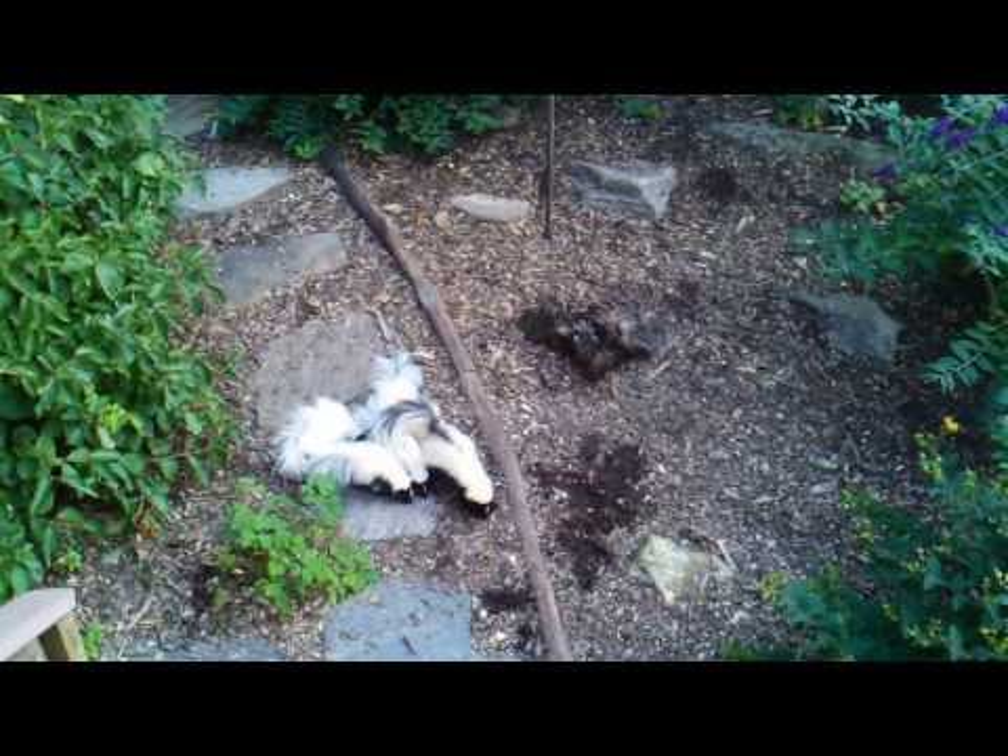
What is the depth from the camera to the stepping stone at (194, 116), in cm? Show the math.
Opposite edges: (165, 112), (214, 112)
Actual size parallel to the image plane ~ 24.6 cm
Apparent size = 214 - 165 = 49 px
Focal length ~ 1020 px
Depth = focal length * actual size / apparent size = 1020 * 24.6 / 49 = 512.1 cm
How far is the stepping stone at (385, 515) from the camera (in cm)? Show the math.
Opposite edges: (342, 511), (438, 522)
Actual size parallel to the image plane ~ 31.3 cm
Apparent size = sqrt((438 - 342)**2 + (522 - 511)**2) = 97 px
Depth = focal length * actual size / apparent size = 1020 * 31.3 / 97 = 329.1 cm
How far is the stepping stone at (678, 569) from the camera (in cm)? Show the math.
Opposite edges: (641, 546), (730, 577)
Actual size parallel to the image plane ~ 29.3 cm
Apparent size = sqrt((730 - 641)**2 + (577 - 546)**2) = 94 px
Depth = focal length * actual size / apparent size = 1020 * 29.3 / 94 = 317.9 cm
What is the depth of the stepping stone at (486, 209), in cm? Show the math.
Opposite edges: (450, 202), (530, 214)
Actual size parallel to the image plane ~ 35.4 cm
Apparent size = sqrt((530 - 450)**2 + (214 - 202)**2) = 81 px
Depth = focal length * actual size / apparent size = 1020 * 35.4 / 81 = 445.8 cm
